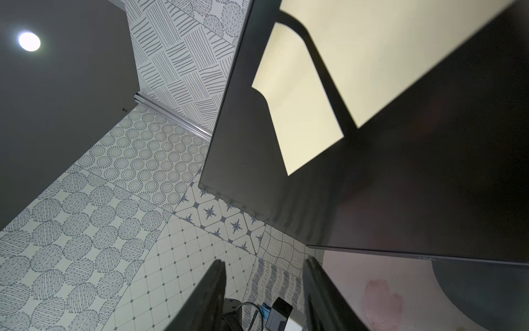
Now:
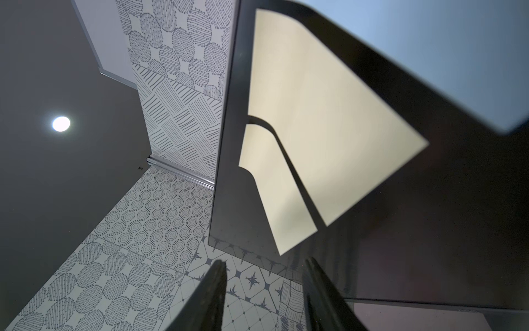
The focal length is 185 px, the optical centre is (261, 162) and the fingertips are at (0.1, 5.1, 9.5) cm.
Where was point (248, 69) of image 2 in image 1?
out of view
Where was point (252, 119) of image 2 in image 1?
[282, 17]
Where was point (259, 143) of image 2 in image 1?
[282, 55]
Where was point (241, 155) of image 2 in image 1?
[257, 73]
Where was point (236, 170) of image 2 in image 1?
[247, 94]
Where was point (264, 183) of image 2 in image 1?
[281, 103]
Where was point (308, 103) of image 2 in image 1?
out of view
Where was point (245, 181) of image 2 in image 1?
[254, 109]
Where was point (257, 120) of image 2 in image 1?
[287, 18]
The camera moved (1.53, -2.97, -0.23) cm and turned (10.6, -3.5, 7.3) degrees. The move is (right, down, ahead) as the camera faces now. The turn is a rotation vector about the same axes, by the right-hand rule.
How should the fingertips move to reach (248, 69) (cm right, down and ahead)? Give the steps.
Same point in image 1: out of view, so can't triangulate
Depth ≈ 9.2 cm
Right of the camera ≈ -0.7 cm
Down from the camera ≈ -4.3 cm
From the fingertips = (right, down, depth) − fingertips = (-0.7, -4.3, 9.2) − (0.1, 5.1, 9.5) = (-0.8, -9.4, -0.3) cm
Is that point where the fingertips would close? no
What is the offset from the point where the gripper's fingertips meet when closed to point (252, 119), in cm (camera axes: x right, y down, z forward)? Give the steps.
Same point in image 1: (282, 17)
Lens distortion: small, but non-square pixels can throw off triangulation
Depth ≈ 11.4 cm
Right of the camera ≈ -0.5 cm
Down from the camera ≈ -2.5 cm
From the fingertips = (right, down, depth) − fingertips = (-0.5, -2.5, 11.4) − (0.1, 5.1, 9.5) = (-0.6, -7.6, 1.9) cm
Is that point where the fingertips would close? no
